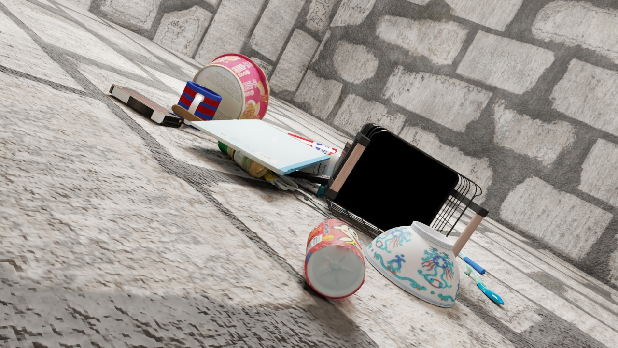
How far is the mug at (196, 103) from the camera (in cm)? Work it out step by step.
Edges: (181, 93), (216, 110)
Actual span across the view ≈ 7.8 cm
Span in the image = sqrt((216 - 181)^2 + (110 - 93)^2) = 39 px
Focal length ≈ 440 px
Depth = focal length * actual span / span in the image = 440 * 7.8 / 39 = 88.0 cm
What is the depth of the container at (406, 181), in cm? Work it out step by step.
Edges: (341, 160), (470, 237)
Actual span across the view ≈ 25.5 cm
Span in the image = sqrt((470 - 341)^2 + (237 - 160)^2) = 150 px
Depth = focal length * actual span / span in the image = 440 * 25.5 / 150 = 74.8 cm
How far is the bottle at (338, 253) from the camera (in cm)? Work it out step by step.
Edges: (334, 218), (334, 299)
Actual span across the view ≈ 8.9 cm
Span in the image = 299 - 218 = 81 px
Depth = focal length * actual span / span in the image = 440 * 8.9 / 81 = 48.3 cm
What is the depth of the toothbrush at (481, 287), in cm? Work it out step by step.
Edges: (465, 265), (502, 305)
Actual span across the view ≈ 9.8 cm
Span in the image = sqrt((502 - 465)^2 + (305 - 265)^2) = 54 px
Depth = focal length * actual span / span in the image = 440 * 9.8 / 54 = 79.9 cm
